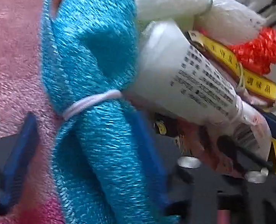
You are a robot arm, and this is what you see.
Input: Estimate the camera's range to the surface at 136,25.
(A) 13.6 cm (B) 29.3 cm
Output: (A)
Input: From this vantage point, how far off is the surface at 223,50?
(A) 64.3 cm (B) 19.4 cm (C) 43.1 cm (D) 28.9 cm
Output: (B)
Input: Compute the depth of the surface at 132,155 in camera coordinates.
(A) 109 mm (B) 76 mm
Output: (A)
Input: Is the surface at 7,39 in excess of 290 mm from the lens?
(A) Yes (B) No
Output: (B)
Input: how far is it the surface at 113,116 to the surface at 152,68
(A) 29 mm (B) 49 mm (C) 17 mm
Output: (B)
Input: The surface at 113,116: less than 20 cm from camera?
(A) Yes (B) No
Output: (A)
